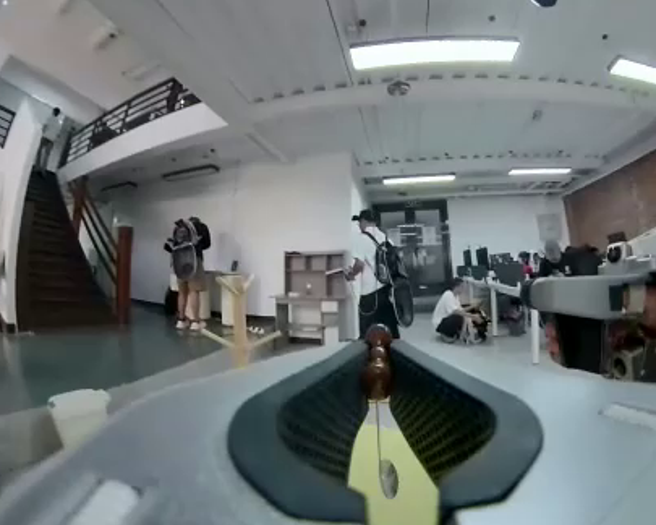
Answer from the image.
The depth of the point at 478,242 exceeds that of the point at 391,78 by 8.6 ft.
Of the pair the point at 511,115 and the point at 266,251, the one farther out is the point at 266,251.
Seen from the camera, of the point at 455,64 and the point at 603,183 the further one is the point at 603,183.
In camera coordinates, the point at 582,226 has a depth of 12.5 ft.
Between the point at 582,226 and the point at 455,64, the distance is 17.6 ft.
